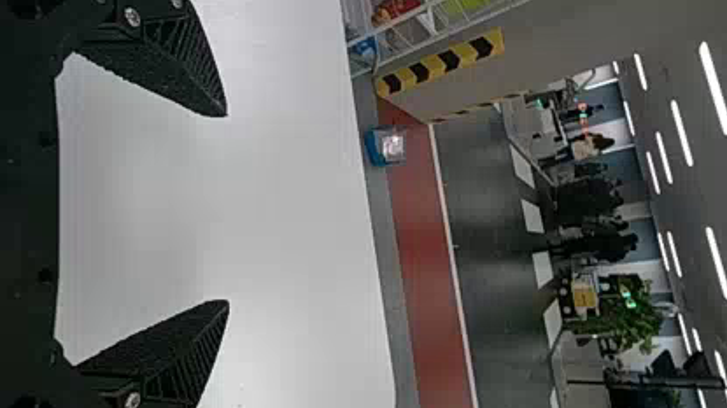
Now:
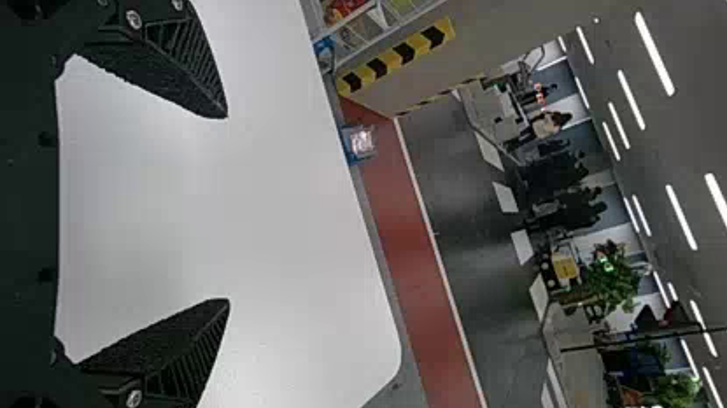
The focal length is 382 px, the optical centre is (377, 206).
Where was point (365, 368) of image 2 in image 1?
out of view
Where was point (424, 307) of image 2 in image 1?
[433, 319]
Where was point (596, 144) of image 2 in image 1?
[636, 173]
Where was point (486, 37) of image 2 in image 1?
[536, 54]
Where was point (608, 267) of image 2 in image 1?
[630, 303]
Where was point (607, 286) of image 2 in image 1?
[626, 322]
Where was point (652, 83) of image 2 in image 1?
[708, 118]
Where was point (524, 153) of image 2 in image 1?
[558, 173]
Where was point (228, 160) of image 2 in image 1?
[236, 190]
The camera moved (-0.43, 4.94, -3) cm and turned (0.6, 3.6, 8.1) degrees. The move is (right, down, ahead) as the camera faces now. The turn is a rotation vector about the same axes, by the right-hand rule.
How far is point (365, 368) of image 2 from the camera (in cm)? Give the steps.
Same point in image 1: out of view, so can't triangulate
Depth by eye ~ 40.9 cm
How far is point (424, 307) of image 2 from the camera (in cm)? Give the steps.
Same point in image 1: (433, 319)
Lens distortion: small
Without the rotation = (433, 319) rotated by (-0.6, -3.6, -8.1) degrees = (424, 315)
Disparity in y = 315 - 307 = 8 px, too small to triangulate
Depth by eye ~ 254.5 cm
